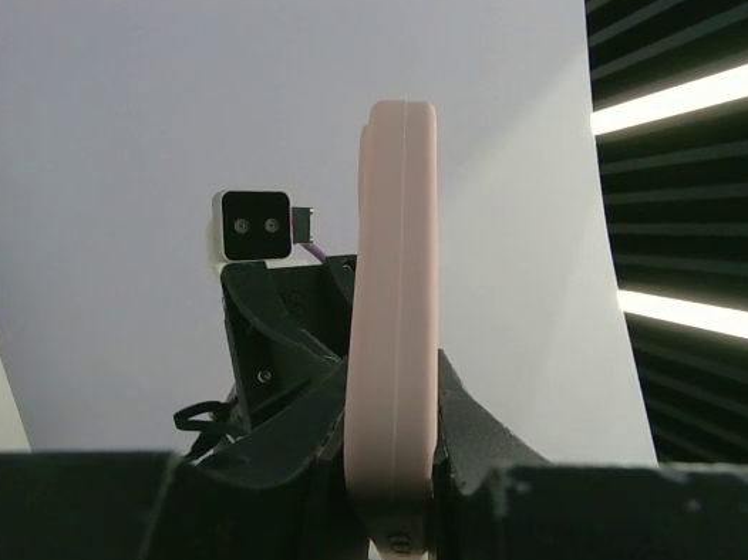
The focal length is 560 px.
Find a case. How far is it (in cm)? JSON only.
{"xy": [394, 300], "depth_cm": 9.1}
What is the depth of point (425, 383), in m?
0.09
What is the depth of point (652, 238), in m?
2.61
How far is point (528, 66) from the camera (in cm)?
90.9
